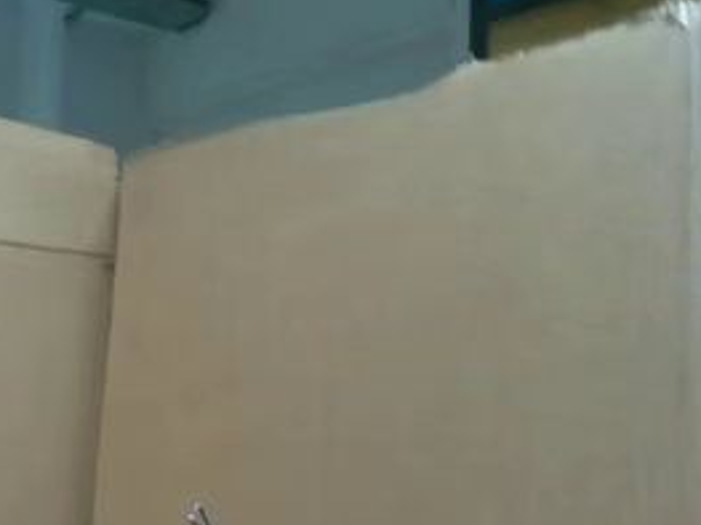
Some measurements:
What distance separates point (x=302, y=30) from the camera?

417.5 cm

Point (x=206, y=150) — depth?

87.7 cm

Camera-to-point (x=1, y=22) range?

481.7 cm

How far is point (x=547, y=350) from me, looking through this camera?

54.6 cm

Camera distance of point (x=227, y=94)?

462.6 cm

How far does point (x=555, y=486) lie from the point of view of this shot?

53.0 cm

Estimate depth: point (x=22, y=201).

105.2 cm

